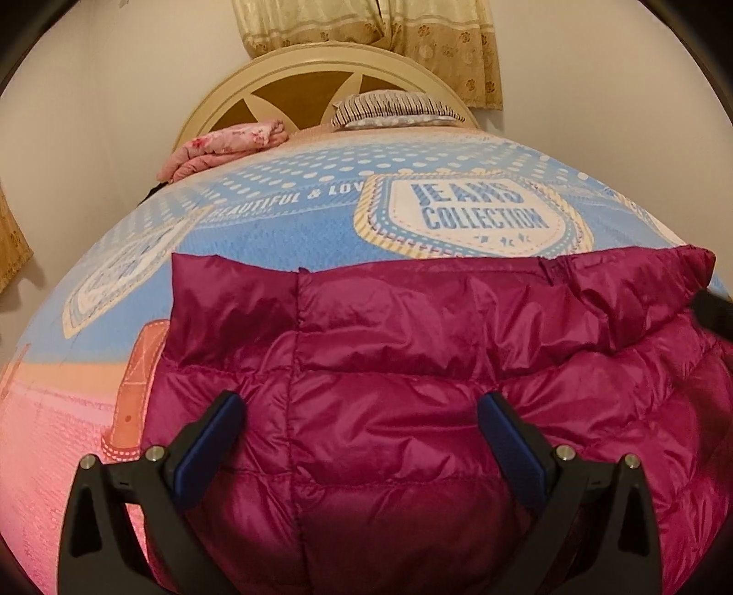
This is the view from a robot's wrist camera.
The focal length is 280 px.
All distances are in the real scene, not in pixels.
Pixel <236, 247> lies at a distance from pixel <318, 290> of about 0.224 meters.
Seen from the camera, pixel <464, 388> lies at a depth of 0.110 meters.
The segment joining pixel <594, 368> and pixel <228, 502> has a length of 0.172 meters.
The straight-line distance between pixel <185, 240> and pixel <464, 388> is 0.415 meters.
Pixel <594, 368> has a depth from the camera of 0.099 meters.
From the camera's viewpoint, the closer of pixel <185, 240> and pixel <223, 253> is pixel <223, 253>.
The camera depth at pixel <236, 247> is 0.309 meters.
